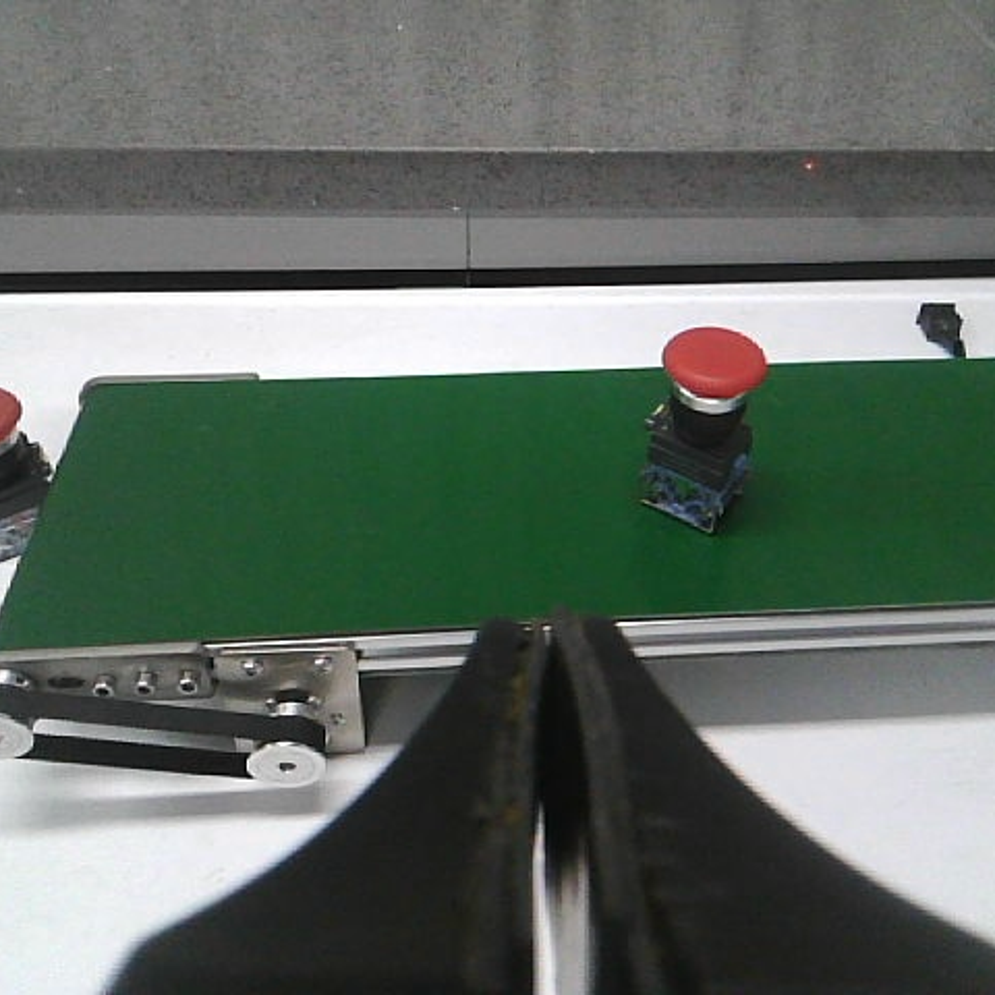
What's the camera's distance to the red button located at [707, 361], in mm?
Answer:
369 mm
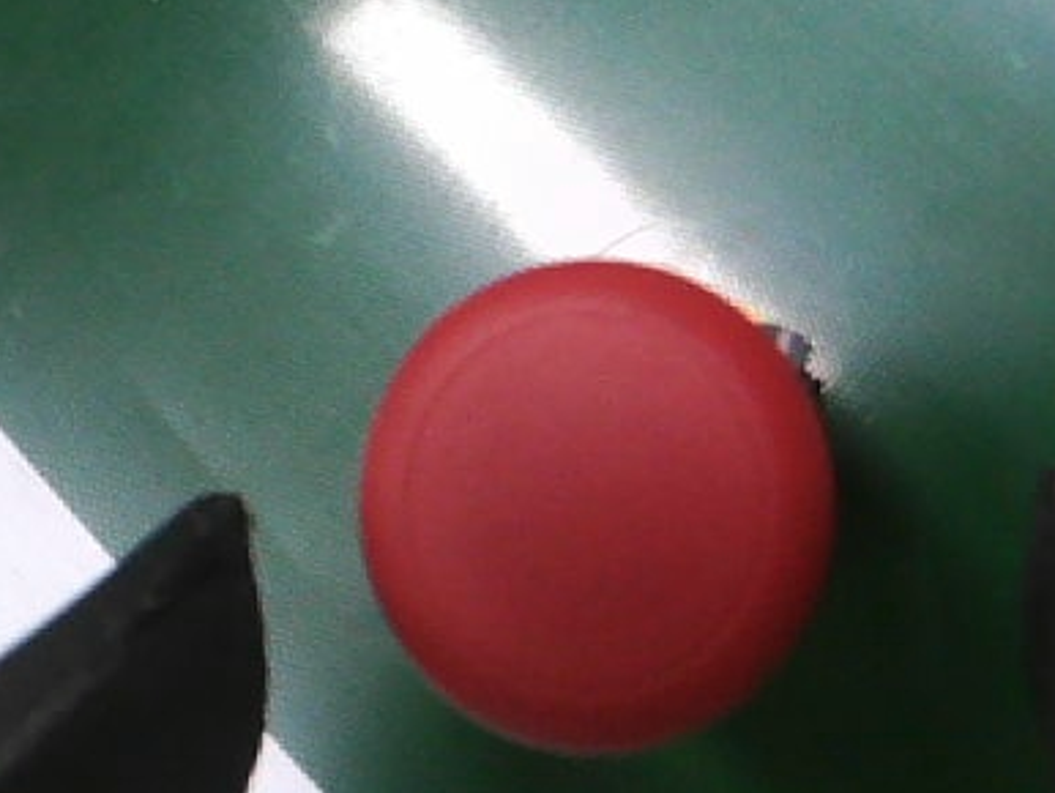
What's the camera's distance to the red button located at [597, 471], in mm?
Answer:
115 mm
